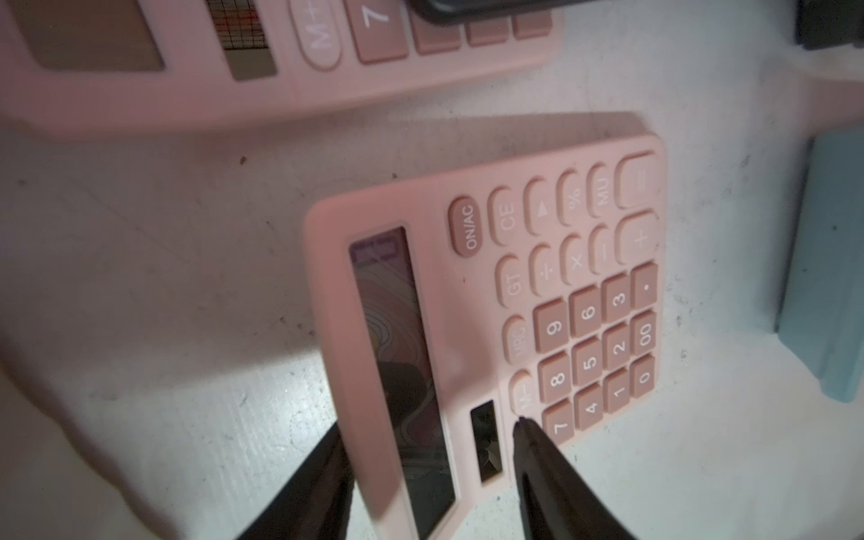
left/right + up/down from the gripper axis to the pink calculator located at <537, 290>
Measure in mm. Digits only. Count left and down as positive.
[-38, -31]

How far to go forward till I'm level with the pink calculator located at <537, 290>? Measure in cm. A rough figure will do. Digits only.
3

